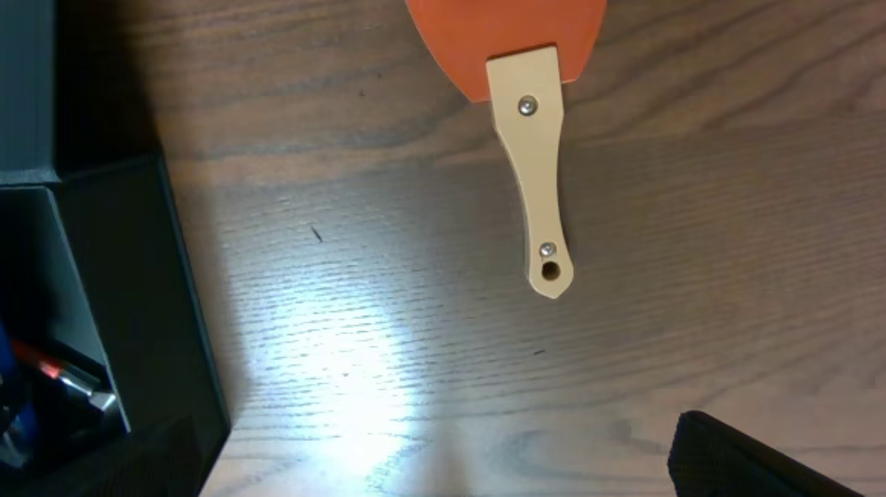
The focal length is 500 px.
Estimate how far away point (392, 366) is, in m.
0.31
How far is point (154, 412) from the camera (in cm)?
24.9
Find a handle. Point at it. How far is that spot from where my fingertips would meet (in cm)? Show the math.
Where the fingertips would meet: at (430, 452), depth ≈ 9.5 cm
Handle: at (522, 73), depth ≈ 23.2 cm
Forward = object depth − fingertip depth = 23.2 − 9.5 = 13.7 cm
Right of the fingertips ≈ 4.3 cm
Down from the fingertips ≈ -12.8 cm
Straight-line distance = √(forward² + right² + down²) = √(13.7² + 4.3² + (-12.8)²) = 19.2 cm
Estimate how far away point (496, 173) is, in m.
0.27
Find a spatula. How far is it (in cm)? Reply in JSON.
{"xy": [508, 44], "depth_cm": 22.9}
